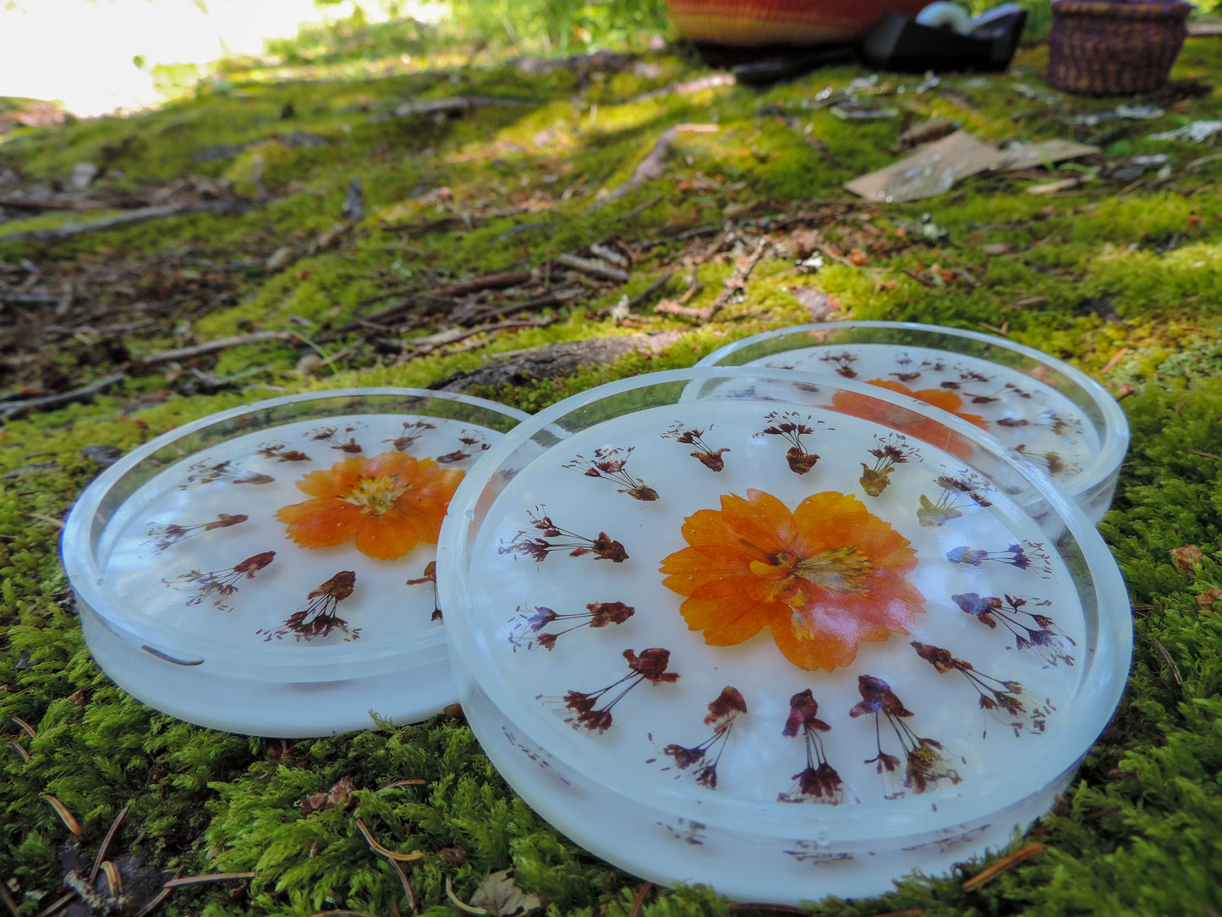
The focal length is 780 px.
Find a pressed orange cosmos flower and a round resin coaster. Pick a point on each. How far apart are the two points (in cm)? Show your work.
Pressed orange cosmos flower: at (796, 575), depth: about 11.9 cm
Round resin coaster: at (775, 632), depth: about 11.3 cm
Gap across the image: about 0.9 cm
Depth gap = 11.9 - 11.3 = 0.6 cm
Total distance = sqrt(gap across the image^2 + depth gap^2) = sqrt(0.9^2 + 0.6^2) = 1.1 cm
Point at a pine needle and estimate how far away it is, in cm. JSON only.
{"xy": [1002, 866], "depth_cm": 9.6}
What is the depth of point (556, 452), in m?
0.144
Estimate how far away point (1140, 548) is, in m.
0.143
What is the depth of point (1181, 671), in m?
0.117
